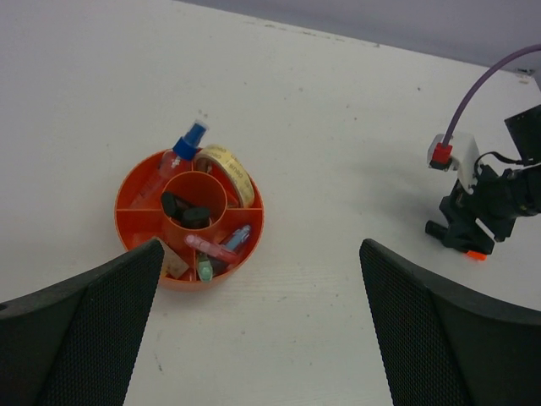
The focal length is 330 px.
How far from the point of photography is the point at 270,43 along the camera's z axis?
1.954ft

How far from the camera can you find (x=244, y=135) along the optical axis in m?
0.501

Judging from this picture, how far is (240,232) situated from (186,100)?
247 millimetres

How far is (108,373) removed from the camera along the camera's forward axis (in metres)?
0.102

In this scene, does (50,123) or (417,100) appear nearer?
(50,123)

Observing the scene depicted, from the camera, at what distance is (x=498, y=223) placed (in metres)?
0.430

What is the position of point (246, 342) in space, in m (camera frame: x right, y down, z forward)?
(-0.035, 0.161, 0.388)

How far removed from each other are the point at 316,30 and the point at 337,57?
0.073 m

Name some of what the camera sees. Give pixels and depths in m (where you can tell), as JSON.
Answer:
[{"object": "round orange tub", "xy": [128, 181], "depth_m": 0.332}, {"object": "tan cube", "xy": [175, 265], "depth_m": 0.360}, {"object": "band ring", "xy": [229, 169]}, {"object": "blue-capped bottle", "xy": [188, 146], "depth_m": 0.334}]

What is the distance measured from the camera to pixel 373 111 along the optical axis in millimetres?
601

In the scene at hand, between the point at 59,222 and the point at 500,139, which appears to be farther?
the point at 500,139

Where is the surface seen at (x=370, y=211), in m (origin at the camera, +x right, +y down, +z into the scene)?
(0.147, 0.009, 0.512)

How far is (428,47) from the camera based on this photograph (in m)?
0.746

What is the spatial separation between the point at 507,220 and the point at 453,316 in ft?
1.442

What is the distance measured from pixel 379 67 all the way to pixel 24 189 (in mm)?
629

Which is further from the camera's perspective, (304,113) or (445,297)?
(304,113)

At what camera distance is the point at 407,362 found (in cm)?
9.9

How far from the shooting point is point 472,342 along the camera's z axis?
0.215ft
